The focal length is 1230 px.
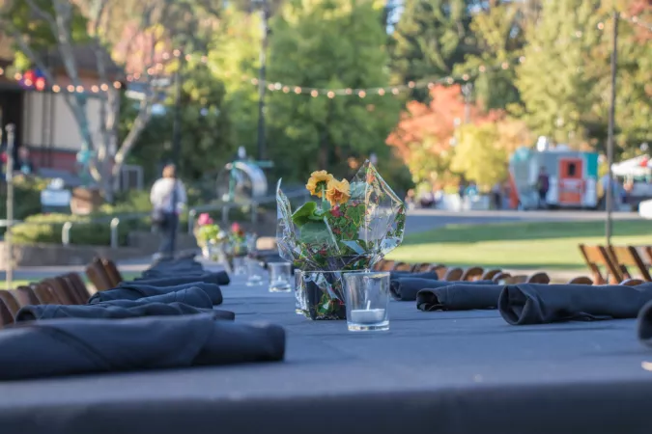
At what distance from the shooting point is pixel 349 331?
150 inches

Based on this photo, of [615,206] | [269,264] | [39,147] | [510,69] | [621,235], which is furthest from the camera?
[510,69]

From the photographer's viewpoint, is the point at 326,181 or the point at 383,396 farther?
the point at 326,181

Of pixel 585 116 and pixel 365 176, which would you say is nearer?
pixel 365 176

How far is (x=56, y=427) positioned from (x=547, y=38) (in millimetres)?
63733

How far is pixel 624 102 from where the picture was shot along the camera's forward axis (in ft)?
191

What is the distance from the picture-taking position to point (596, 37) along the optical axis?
59750 mm

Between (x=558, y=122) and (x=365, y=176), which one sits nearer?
(x=365, y=176)

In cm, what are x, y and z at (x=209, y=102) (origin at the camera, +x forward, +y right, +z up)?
(4222, -403, 394)

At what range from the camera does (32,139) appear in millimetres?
43594

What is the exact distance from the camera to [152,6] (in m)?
30.9

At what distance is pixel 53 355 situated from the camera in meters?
2.47

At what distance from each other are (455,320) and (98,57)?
30.1 m

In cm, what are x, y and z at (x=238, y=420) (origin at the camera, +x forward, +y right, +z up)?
(215, -15, -36)

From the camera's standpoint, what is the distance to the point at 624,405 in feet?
7.54

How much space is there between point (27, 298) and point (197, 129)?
3648 cm

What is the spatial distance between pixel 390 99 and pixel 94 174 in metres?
20.0

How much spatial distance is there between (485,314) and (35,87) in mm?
35123

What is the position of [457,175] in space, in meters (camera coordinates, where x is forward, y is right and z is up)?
(76.81, 8.23, 2.63)

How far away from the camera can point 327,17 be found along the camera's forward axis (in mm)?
49219

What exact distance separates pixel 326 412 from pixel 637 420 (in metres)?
0.59

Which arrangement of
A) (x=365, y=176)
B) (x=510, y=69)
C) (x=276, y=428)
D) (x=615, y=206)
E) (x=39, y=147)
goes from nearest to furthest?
(x=276, y=428) → (x=365, y=176) → (x=39, y=147) → (x=615, y=206) → (x=510, y=69)

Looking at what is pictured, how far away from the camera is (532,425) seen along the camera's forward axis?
7.35 feet
